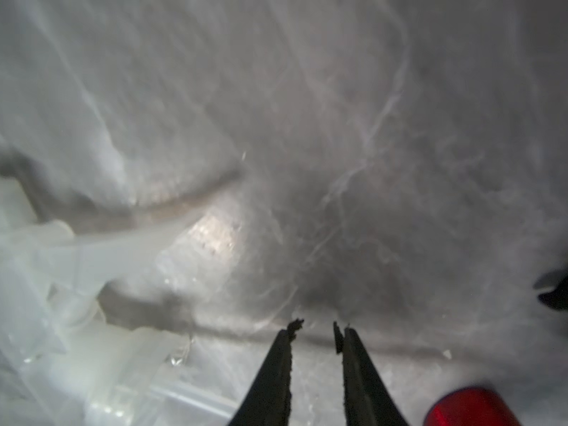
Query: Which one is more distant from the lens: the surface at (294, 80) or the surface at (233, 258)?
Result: surface at (233, 258)
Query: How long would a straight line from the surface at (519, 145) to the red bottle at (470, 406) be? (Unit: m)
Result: 0.117
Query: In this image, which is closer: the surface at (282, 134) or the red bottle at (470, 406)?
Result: surface at (282, 134)
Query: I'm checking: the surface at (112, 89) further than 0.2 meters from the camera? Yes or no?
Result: No
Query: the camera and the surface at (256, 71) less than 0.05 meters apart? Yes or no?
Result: No
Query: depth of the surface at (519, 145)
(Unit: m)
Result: 0.078
